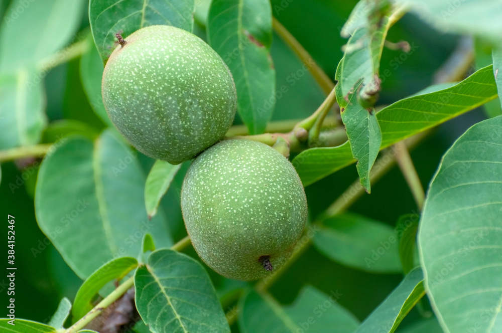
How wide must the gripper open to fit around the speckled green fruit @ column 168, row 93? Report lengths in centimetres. Looks like 4.1 centimetres.
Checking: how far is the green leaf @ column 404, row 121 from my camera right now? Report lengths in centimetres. I'd say 22.8 centimetres.
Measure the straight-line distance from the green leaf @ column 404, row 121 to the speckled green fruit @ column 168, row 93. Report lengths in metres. Approximately 0.075 metres.
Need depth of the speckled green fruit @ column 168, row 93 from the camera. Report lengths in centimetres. About 21.3 centimetres.
